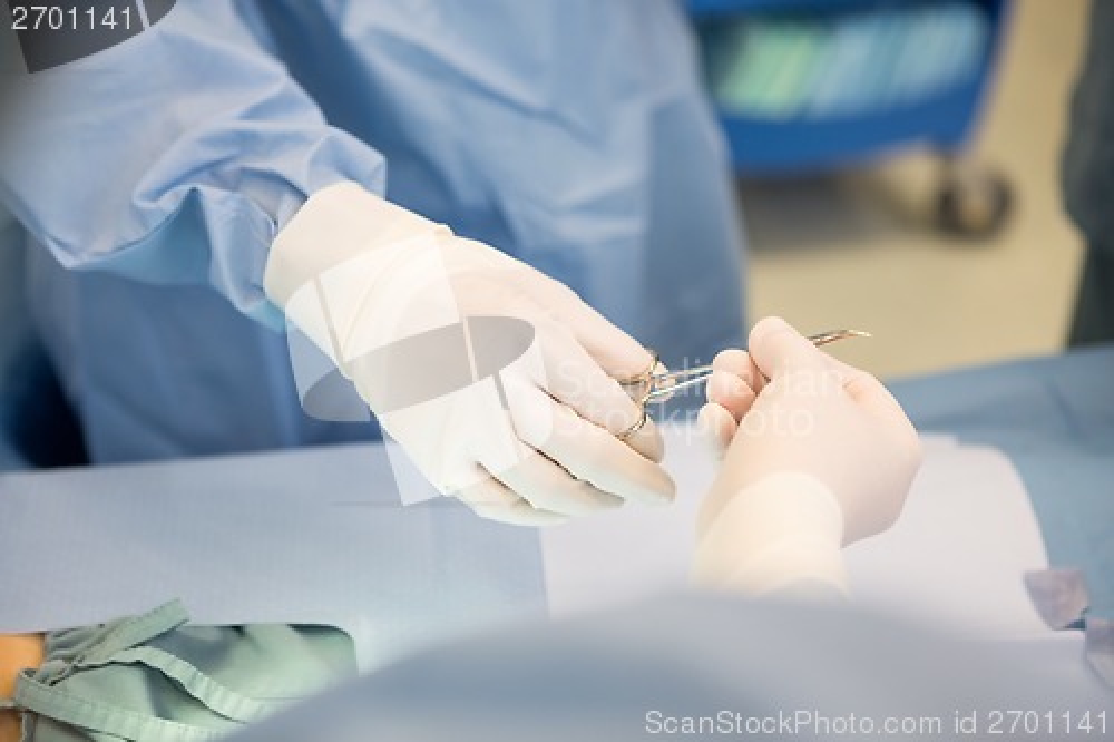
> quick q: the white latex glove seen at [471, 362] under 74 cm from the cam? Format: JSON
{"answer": false}
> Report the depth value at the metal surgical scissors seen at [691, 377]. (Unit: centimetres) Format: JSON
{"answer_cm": 105}
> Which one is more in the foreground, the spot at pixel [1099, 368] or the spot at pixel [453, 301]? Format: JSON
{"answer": "spot at pixel [453, 301]"}
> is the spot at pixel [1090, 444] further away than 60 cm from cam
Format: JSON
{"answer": true}
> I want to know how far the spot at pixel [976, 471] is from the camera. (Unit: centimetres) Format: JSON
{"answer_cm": 118}
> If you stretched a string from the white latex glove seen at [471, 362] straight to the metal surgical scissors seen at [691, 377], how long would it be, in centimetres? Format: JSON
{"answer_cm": 11}
